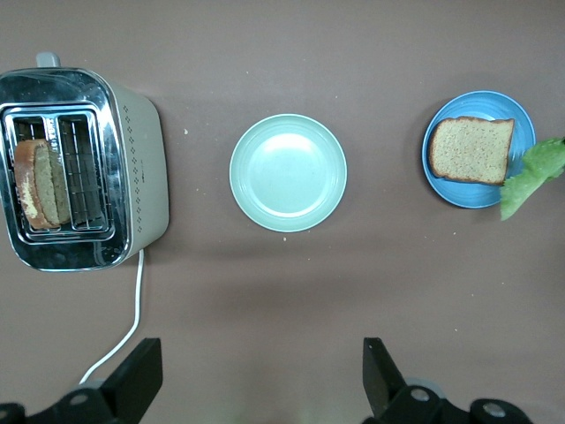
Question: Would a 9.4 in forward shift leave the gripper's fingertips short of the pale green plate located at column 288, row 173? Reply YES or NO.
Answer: YES.

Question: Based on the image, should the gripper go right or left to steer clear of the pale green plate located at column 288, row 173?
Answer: Left.

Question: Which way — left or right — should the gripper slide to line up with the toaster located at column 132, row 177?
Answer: Left.

